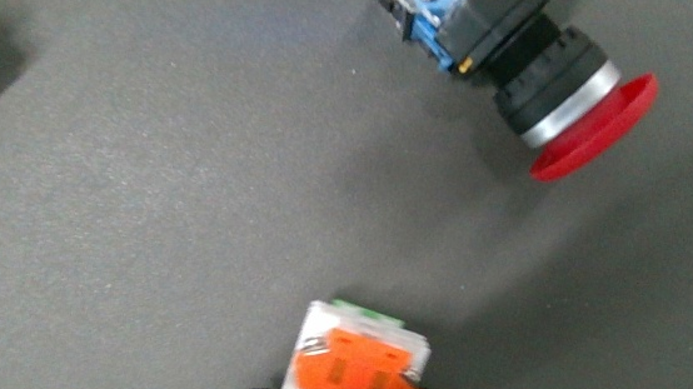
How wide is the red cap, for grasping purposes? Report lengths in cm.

1.0

